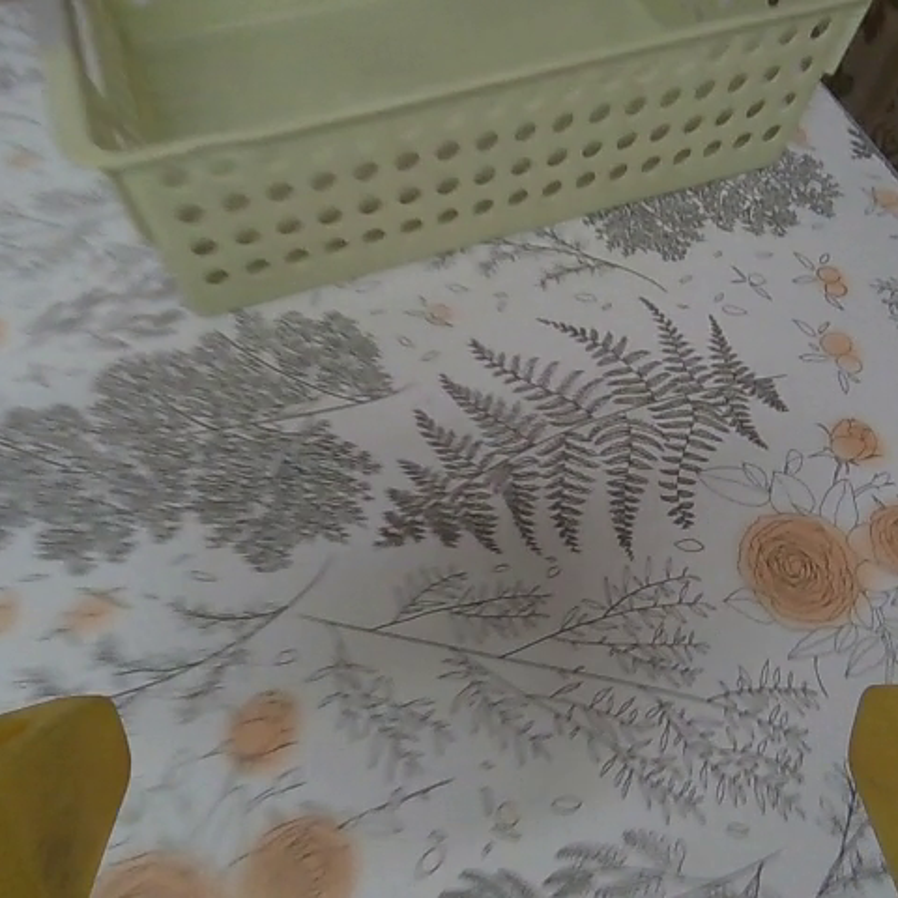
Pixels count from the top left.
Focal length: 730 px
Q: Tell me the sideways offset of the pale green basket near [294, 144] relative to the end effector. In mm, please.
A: 58 millimeters left, roughly.
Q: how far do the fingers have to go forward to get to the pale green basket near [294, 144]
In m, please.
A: Something like 0.179 meters.
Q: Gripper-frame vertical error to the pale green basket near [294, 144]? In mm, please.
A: You'd move 62 millimeters up.
